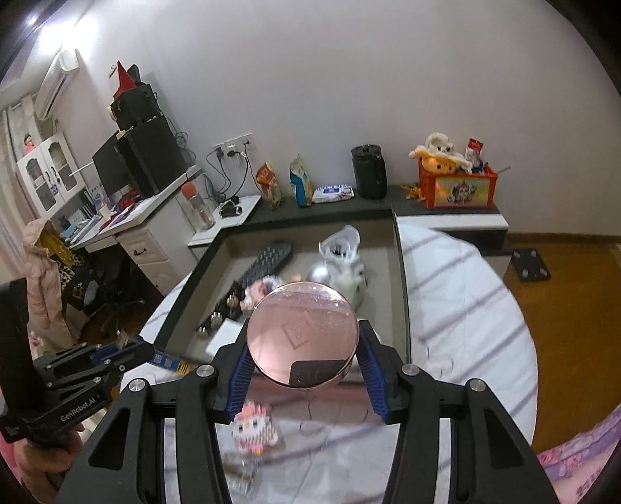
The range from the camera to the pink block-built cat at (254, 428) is 17.7cm.
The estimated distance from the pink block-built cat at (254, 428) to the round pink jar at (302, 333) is 15.0cm.
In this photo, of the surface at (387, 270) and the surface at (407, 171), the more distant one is the surface at (407, 171).
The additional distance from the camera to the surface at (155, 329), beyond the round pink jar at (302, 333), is 23.2cm.
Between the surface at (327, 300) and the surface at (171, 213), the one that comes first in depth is the surface at (327, 300).
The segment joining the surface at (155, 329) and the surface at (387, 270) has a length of 36.7cm.
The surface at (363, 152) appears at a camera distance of 90.2cm.
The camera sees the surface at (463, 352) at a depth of 19.2cm.
